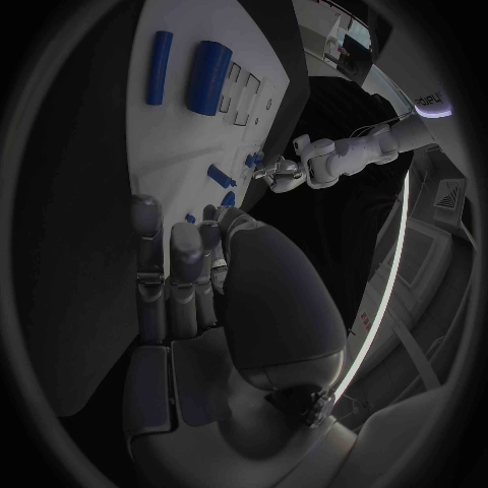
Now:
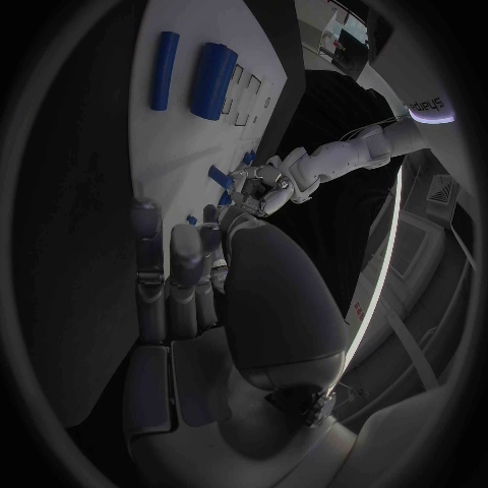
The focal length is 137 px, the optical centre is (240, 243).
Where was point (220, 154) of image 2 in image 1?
[220, 153]
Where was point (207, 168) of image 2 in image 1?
[207, 166]
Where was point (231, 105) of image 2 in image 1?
[229, 103]
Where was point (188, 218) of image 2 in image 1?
[187, 216]
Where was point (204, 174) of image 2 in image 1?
[204, 173]
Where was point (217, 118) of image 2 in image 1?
[213, 114]
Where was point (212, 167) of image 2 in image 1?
[212, 166]
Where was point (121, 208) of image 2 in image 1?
[119, 202]
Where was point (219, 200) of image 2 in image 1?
[221, 203]
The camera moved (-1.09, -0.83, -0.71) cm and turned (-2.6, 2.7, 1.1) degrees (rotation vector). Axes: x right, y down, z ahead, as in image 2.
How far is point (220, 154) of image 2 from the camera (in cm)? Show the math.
Same point in image 1: (220, 153)
Lens distortion: too large to triangulate
Depth by eye: about 19.3 cm
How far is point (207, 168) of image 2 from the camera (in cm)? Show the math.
Same point in image 1: (207, 166)
Lens distortion: too large to triangulate
Depth by eye: about 18.7 cm
